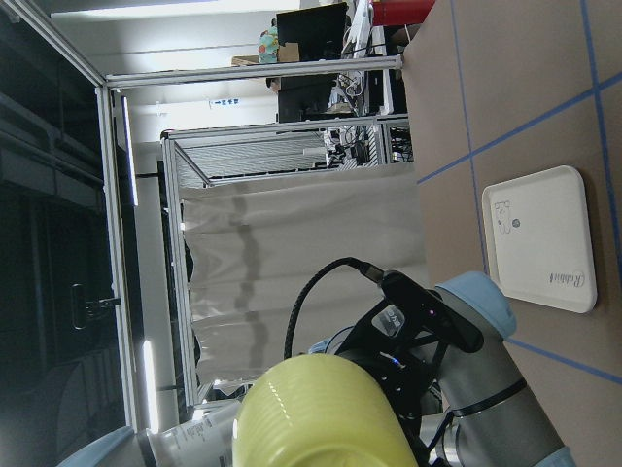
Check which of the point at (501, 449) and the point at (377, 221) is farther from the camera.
point at (377, 221)
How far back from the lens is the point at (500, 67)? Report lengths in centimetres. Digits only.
84.1
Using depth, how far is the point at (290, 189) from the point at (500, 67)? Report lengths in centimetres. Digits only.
120.8
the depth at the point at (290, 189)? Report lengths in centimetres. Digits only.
195.6
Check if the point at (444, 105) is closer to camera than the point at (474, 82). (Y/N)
N
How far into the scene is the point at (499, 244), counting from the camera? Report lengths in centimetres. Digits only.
91.2
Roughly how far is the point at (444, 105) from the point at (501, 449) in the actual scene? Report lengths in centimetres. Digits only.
89.5
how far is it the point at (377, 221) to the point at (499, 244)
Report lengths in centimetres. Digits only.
106.0
